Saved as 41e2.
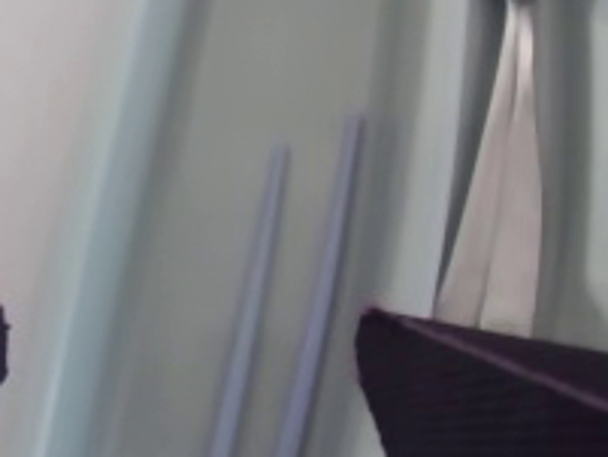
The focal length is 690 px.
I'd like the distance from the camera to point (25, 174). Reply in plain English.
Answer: The depth of point (25, 174) is 0.211 m.
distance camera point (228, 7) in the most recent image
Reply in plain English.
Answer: The distance between the lens and point (228, 7) in the most recent image is 0.226 m.
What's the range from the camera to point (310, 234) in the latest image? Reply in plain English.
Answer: The photo places point (310, 234) in the latest image at a depth of 0.213 m.
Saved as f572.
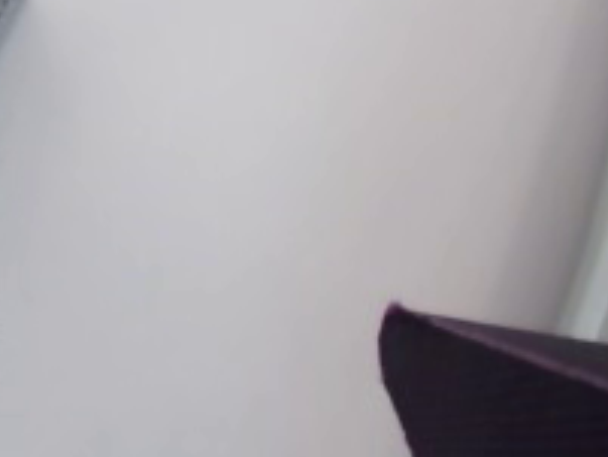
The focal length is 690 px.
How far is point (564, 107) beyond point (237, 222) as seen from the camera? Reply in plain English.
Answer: The depth of point (564, 107) minus the depth of point (237, 222) comes out to 0.038 m.
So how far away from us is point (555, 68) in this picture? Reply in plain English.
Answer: In camera coordinates, point (555, 68) has a depth of 0.295 m.
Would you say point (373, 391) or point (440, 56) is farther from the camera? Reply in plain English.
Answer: Measured from the camera, the farther of point (373, 391) and point (440, 56) is point (440, 56).
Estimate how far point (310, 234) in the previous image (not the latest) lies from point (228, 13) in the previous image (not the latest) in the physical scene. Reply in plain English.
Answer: From point (228, 13) in the previous image (not the latest) to point (310, 234) in the previous image (not the latest) it is 0.080 m.
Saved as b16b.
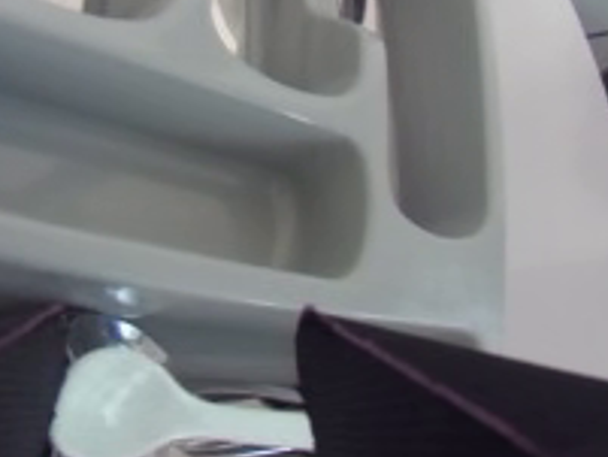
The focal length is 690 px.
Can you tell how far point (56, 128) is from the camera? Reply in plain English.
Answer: From where the picture was taken, point (56, 128) is about 0.168 m away.
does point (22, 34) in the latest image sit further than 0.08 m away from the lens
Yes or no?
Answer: yes
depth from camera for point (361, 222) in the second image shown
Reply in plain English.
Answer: In camera coordinates, point (361, 222) in the second image shown has a depth of 0.259 m.
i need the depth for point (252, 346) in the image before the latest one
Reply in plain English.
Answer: Measured from the camera, point (252, 346) in the image before the latest one is 0.239 m away.
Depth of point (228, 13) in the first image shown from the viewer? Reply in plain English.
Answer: Along the camera's viewing axis, point (228, 13) in the first image shown is 0.225 m out.
